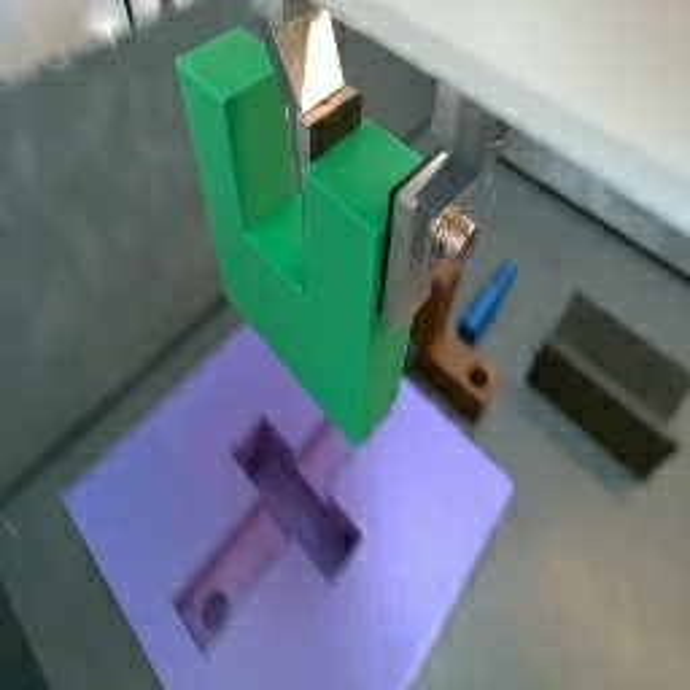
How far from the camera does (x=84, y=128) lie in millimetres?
366

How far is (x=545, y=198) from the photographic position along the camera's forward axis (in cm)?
55.4

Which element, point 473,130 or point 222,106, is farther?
point 222,106

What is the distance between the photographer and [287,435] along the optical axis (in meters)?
0.321

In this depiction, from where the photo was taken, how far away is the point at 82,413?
372 millimetres

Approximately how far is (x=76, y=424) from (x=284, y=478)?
0.627ft

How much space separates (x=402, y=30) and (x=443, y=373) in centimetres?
32.7

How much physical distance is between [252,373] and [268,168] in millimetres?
192

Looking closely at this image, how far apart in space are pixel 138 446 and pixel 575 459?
0.370 m

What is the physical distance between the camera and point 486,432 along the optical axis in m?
0.389

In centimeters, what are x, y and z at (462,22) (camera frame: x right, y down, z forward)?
(2.1, -4.1, 7.1)

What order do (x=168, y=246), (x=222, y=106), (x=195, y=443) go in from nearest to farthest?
1. (x=222, y=106)
2. (x=195, y=443)
3. (x=168, y=246)

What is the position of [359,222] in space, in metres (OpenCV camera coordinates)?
(0.006, -0.026, 0.118)

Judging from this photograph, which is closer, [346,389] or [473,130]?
[473,130]

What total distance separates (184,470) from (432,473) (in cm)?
18.1

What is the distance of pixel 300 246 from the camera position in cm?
17.6

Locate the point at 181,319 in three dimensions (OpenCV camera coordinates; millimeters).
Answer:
(-155, -21, 421)

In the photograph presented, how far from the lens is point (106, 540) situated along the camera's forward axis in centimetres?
28.0

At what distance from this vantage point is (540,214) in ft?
1.765

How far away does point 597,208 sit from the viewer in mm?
528

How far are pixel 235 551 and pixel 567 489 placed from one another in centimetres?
28.1

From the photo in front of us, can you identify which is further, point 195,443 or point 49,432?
point 49,432

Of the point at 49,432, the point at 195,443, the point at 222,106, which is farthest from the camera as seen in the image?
the point at 49,432
